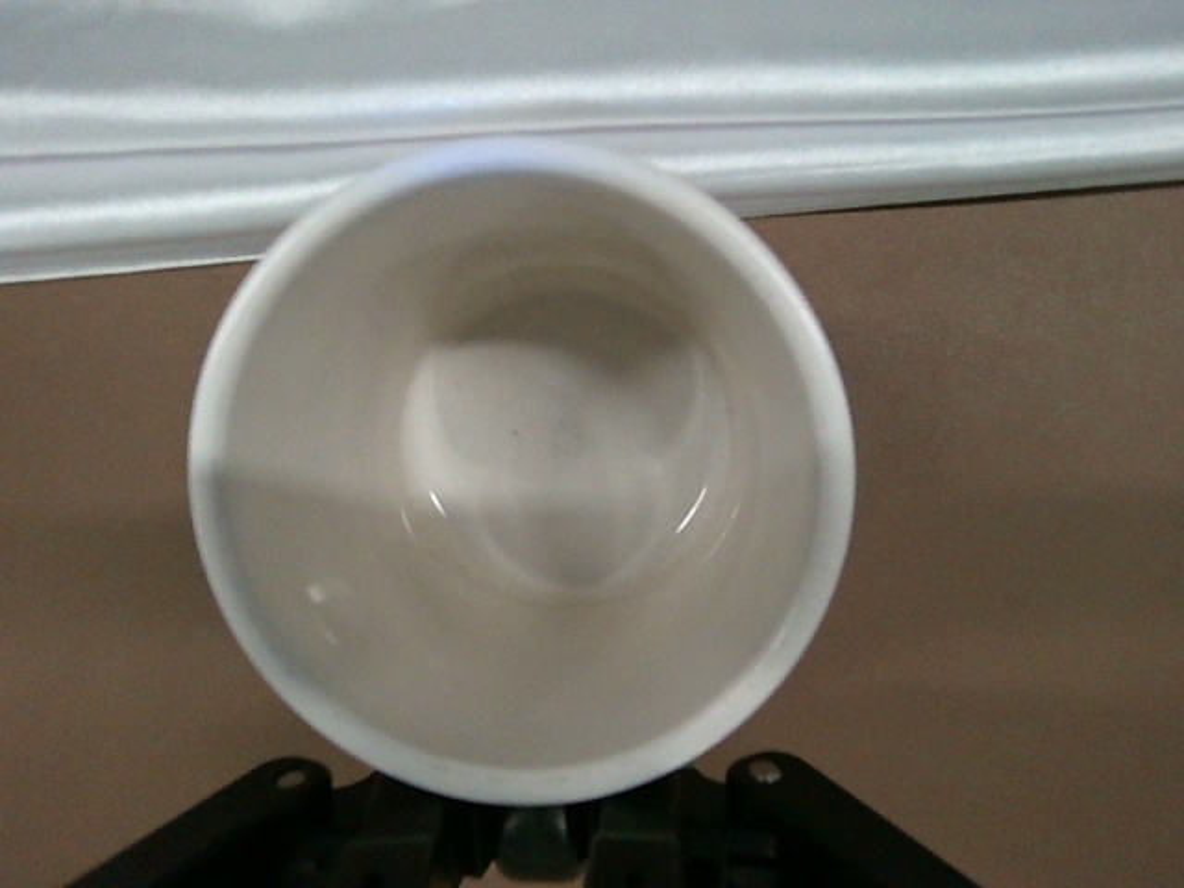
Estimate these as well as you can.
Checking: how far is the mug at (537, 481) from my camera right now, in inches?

7.3

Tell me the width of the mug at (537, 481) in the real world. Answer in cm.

10.0

